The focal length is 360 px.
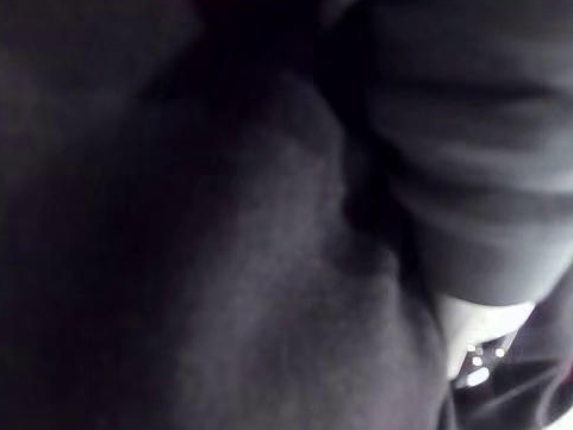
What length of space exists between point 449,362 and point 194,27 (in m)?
0.07

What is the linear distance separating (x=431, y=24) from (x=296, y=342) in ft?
0.17

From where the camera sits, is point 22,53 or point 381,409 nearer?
point 381,409

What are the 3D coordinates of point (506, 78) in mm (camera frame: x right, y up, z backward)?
(34, 21, -54)

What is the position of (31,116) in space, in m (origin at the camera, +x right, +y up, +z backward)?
(-0.053, 0.021, -0.084)

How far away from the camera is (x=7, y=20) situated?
0.07m

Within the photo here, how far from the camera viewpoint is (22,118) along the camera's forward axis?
3.30 inches

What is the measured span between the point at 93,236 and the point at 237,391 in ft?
0.09

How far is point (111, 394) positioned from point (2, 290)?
0.182 feet

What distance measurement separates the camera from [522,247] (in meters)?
0.05

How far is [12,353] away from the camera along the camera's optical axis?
74 millimetres

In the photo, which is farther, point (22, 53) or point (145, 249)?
point (22, 53)

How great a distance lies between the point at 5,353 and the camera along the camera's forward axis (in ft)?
0.24

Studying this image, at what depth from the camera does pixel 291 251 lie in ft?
0.17

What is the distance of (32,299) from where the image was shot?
0.04m

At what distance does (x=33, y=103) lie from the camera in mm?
84

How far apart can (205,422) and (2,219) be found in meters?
0.07

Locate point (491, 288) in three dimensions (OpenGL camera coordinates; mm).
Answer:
(35, -13, -57)

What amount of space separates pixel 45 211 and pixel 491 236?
0.06m

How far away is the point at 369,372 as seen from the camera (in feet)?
0.17

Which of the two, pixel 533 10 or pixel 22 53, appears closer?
pixel 533 10
